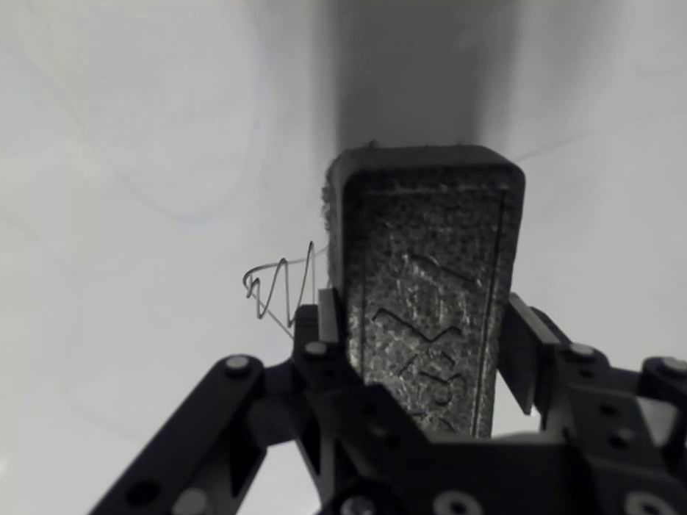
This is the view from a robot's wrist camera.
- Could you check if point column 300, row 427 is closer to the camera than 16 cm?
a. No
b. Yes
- b
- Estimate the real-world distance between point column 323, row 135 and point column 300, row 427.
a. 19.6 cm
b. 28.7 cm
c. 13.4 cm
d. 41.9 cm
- c
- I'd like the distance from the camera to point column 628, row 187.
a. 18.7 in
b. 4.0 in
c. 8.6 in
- c
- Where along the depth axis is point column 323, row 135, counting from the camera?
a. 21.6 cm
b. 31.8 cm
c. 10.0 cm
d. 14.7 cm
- a
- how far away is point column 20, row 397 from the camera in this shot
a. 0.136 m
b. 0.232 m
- b
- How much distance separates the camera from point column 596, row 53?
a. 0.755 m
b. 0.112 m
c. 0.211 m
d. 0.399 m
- c
